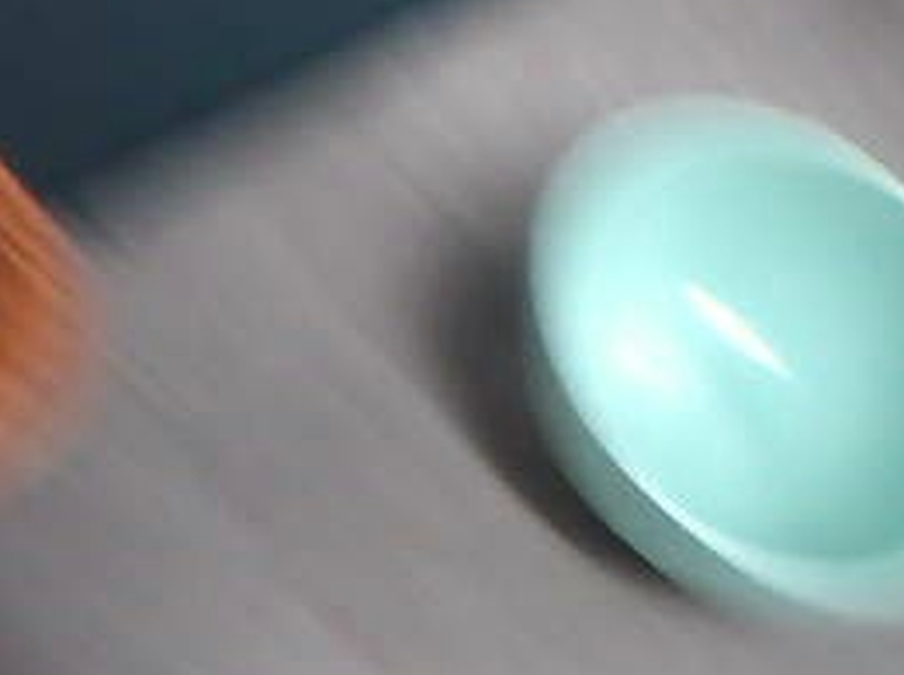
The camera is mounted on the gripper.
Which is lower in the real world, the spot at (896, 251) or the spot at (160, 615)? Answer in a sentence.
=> The spot at (160, 615) is lower.
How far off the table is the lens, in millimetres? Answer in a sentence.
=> The camera is at 326 millimetres.
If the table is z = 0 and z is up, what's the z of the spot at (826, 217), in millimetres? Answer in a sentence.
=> Its height is 34 millimetres.
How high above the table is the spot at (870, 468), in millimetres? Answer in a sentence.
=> It's 19 millimetres up.
